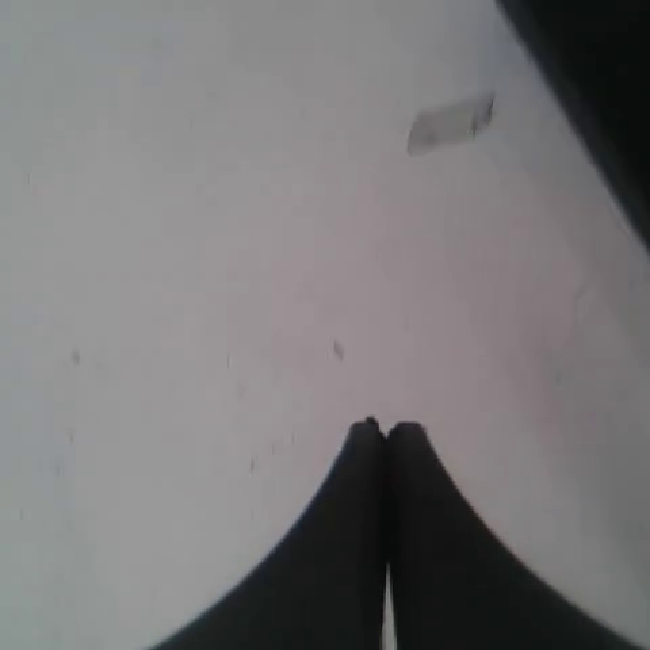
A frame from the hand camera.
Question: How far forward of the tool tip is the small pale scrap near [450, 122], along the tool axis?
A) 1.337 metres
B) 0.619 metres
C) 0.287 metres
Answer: C

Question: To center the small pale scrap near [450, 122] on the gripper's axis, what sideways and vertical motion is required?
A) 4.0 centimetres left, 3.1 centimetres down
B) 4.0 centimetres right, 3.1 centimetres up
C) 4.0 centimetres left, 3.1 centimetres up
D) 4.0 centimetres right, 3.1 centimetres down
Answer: B

